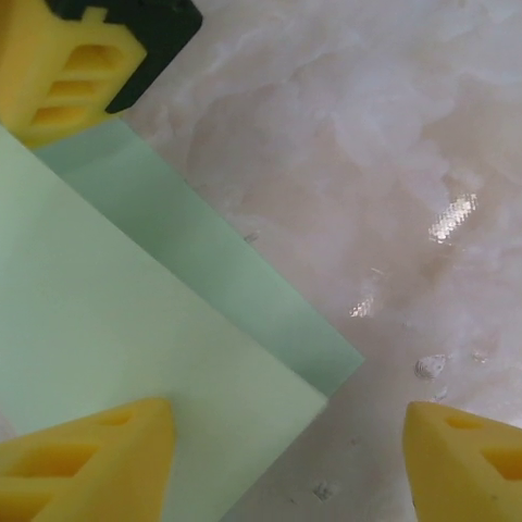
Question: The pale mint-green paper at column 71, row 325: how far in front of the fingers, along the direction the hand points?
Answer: 1.2 cm

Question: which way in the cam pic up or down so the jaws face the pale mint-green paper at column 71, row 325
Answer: up

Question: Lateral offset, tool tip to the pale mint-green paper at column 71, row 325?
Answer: 5.0 cm left

